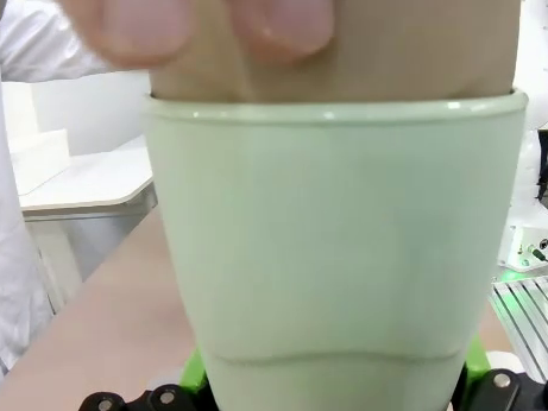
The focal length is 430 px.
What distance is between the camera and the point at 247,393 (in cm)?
8.5

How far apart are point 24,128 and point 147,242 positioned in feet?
4.701

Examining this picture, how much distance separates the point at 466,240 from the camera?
2.64 inches

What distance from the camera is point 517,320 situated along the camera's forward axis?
0.642 meters

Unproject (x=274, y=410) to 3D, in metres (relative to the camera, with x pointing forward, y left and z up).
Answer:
(0.084, 0.000, -0.043)

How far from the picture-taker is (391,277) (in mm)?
67

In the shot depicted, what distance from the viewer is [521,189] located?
742 millimetres

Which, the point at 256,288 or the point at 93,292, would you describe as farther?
the point at 93,292

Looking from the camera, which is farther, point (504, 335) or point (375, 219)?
point (504, 335)

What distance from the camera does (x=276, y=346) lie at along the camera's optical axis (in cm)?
7.6

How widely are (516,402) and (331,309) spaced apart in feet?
0.193

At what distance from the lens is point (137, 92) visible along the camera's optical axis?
2824 mm

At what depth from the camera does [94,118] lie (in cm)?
226.2

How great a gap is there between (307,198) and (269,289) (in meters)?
0.018

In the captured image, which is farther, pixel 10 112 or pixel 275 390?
pixel 10 112

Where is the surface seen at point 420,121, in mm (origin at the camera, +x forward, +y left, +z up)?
(58, -21, 12)

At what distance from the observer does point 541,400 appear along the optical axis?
0.084 metres

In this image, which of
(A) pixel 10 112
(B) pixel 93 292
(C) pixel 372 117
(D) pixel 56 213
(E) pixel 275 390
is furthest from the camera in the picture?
(A) pixel 10 112

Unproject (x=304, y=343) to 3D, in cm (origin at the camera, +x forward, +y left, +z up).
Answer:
(7.4, -0.5, -2.5)

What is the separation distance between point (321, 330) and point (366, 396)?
2.0 centimetres

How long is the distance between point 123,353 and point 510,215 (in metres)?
0.727

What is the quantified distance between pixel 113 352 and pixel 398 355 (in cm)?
49.5

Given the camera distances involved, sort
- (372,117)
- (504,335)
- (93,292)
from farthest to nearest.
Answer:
(93,292) > (504,335) > (372,117)
